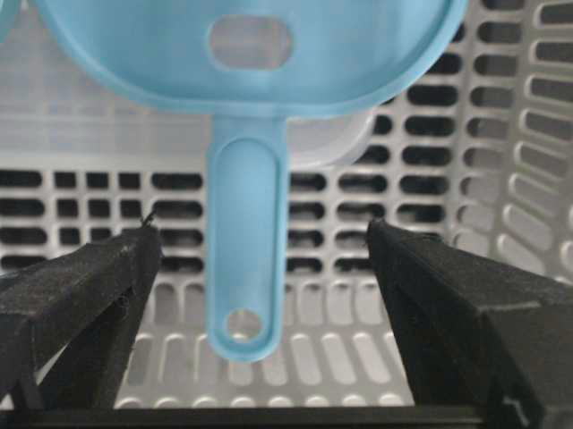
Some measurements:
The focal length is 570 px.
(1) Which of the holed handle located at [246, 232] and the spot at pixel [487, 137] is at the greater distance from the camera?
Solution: The spot at pixel [487, 137].
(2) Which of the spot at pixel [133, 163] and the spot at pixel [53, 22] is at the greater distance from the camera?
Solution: The spot at pixel [133, 163].
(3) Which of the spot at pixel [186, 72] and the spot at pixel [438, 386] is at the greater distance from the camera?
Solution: The spot at pixel [186, 72].
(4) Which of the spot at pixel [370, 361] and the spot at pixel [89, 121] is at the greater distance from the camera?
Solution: The spot at pixel [370, 361].
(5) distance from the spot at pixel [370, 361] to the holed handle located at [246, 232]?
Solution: 11.0 centimetres.
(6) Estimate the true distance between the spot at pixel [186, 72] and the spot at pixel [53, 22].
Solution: 3.9 centimetres.
